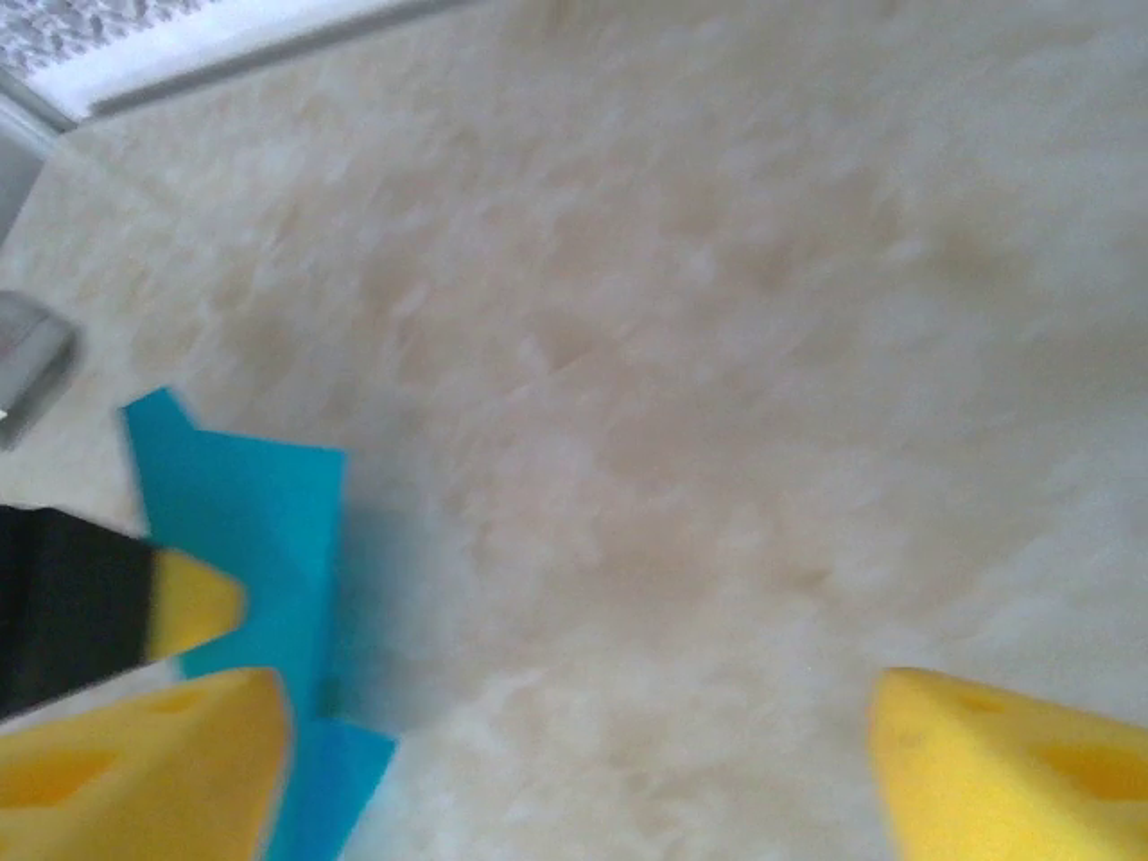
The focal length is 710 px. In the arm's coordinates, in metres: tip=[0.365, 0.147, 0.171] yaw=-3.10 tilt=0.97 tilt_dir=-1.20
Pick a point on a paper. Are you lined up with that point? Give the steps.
Paper: pixel (252, 512)
Going straight down, the gripper lands at: (791, 743)
Offset right in the picture: about -0.175 m
Offset up in the picture: about 0.082 m
Picture right, in the arm's axes = (cos(yaw), sin(yaw)) = (cos(-3.10), sin(-3.10)) = (-0.999, -0.042)
Picture up, in the arm's axes = (-sin(yaw), cos(yaw)) = (0.042, -0.999)
Move = offset right * picture right + offset up * picture up = -0.175 * (-0.999, -0.042) + 0.082 * (0.042, -0.999) = (0.178, -0.075) m
New position = tip + move = (0.365, 0.147) + (0.178, -0.075) = (0.543, 0.072) m
Length of the move = sqrt(0.178^2 + (-0.075)^2) = 0.193 m
Lined up (within 0.02 m)? 0.193 >= 0.02, so no
